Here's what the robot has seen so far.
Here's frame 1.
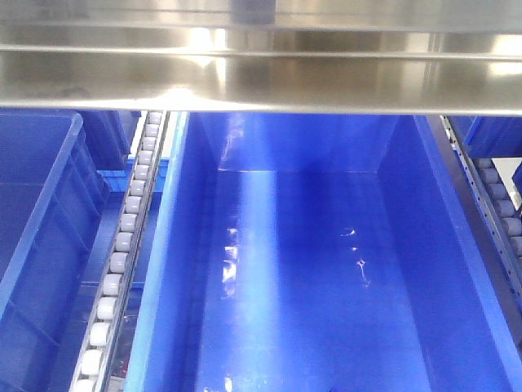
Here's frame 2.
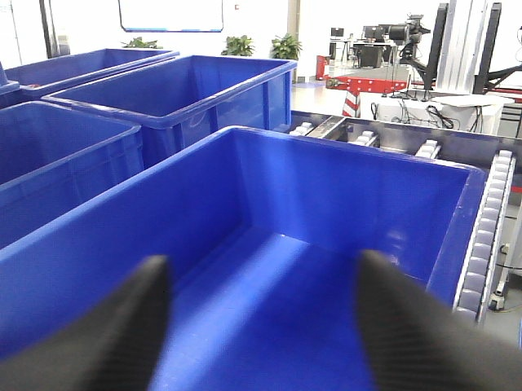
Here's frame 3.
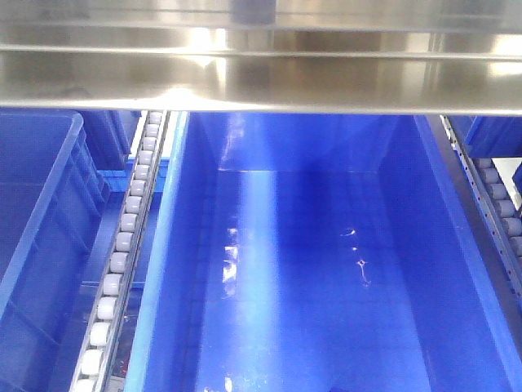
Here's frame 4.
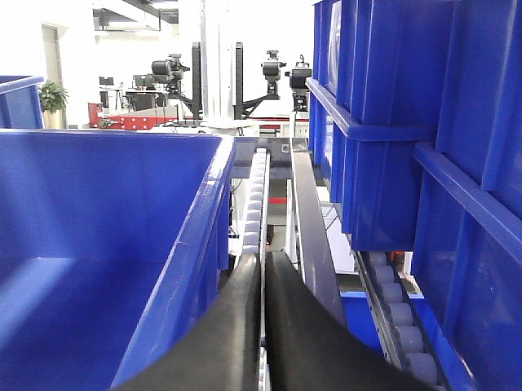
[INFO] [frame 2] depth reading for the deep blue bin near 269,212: 62.6 cm
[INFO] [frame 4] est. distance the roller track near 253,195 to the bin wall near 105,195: 29.7 cm
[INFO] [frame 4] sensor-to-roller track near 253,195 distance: 72.8 cm
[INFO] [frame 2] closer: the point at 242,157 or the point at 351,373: The point at 351,373
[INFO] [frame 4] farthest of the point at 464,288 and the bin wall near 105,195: The bin wall near 105,195
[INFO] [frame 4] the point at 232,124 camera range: 178.7 cm
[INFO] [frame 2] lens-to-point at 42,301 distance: 39.0 cm
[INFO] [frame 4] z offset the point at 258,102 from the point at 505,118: 202.2 cm
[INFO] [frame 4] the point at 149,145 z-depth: 46.4 cm
